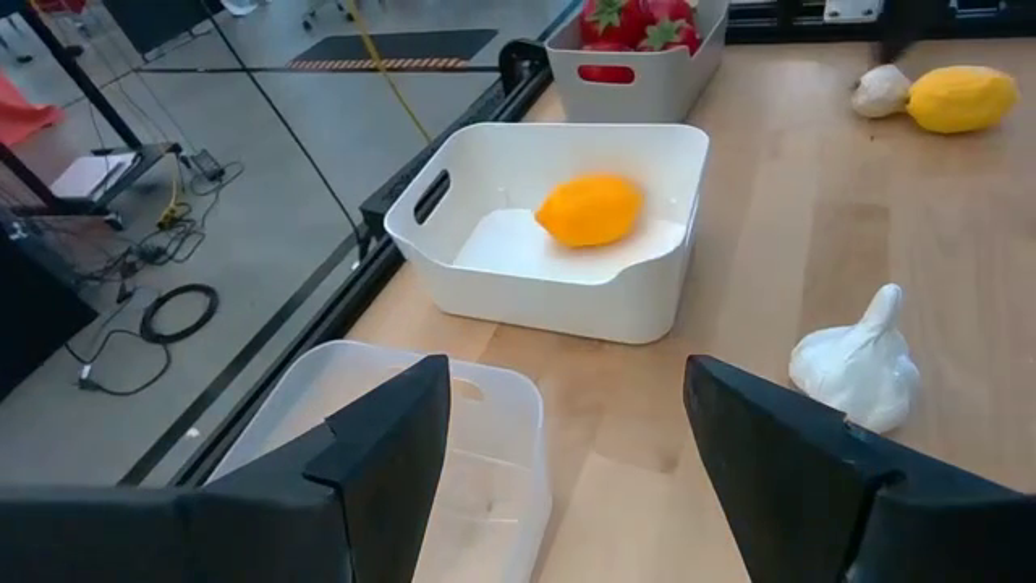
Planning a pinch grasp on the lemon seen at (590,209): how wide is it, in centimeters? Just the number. 5.4
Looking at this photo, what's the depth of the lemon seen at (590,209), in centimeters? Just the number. 37.7
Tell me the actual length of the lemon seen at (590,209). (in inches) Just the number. 3.2
